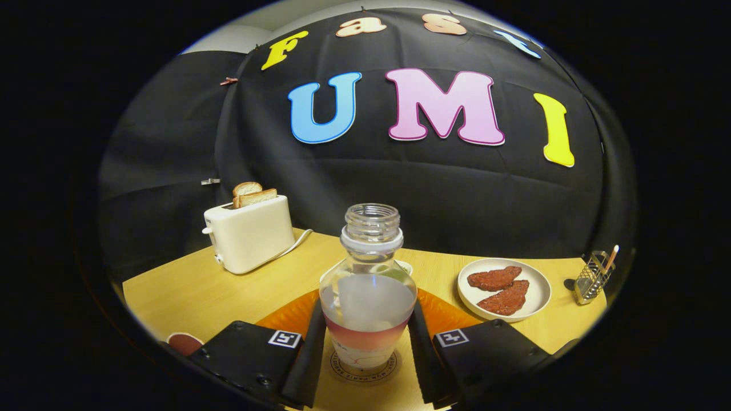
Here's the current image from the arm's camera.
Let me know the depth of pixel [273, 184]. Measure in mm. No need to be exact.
Approximately 696 millimeters.
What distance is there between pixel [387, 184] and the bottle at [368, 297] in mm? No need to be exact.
Around 464 millimeters, point to point.
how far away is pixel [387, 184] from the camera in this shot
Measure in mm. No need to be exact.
530 millimeters or so.
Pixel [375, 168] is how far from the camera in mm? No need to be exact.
530 millimeters from the camera.
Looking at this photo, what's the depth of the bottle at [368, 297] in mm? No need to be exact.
The depth is 93 millimeters.
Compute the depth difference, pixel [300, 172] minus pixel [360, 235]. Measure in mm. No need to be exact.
Around 537 millimeters deeper.
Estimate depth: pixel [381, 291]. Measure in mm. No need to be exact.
That's 95 millimeters.
